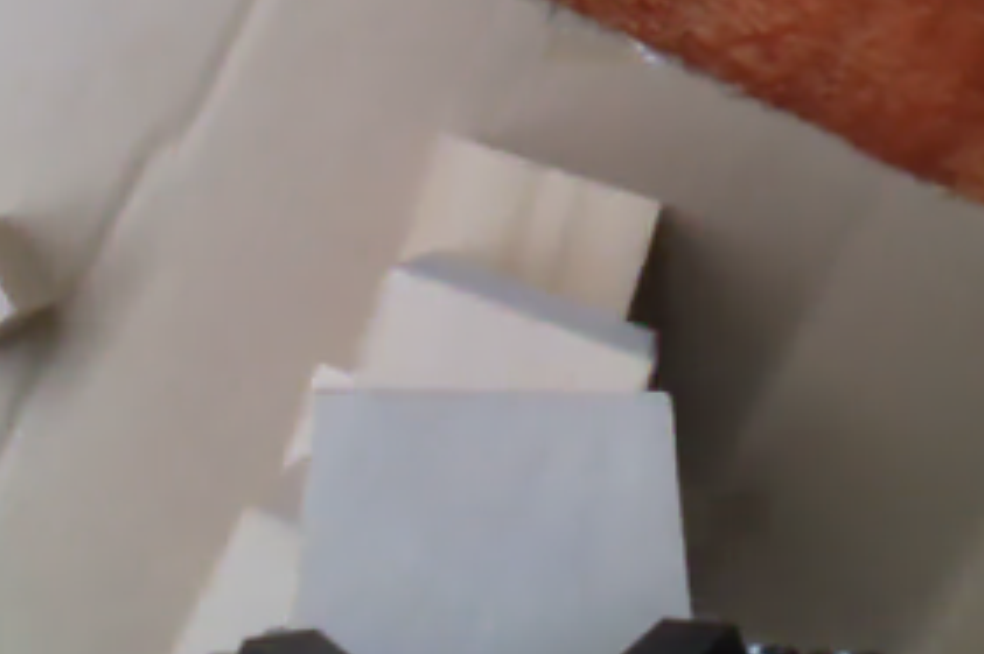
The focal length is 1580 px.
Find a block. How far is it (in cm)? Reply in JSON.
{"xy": [551, 225], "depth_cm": 38.9}
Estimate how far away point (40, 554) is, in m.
0.461
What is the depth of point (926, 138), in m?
0.448
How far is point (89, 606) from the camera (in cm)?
45.9
